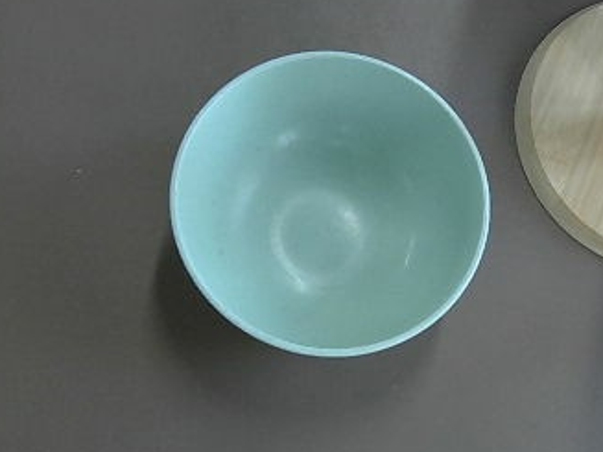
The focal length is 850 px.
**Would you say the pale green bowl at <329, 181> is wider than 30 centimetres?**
No.

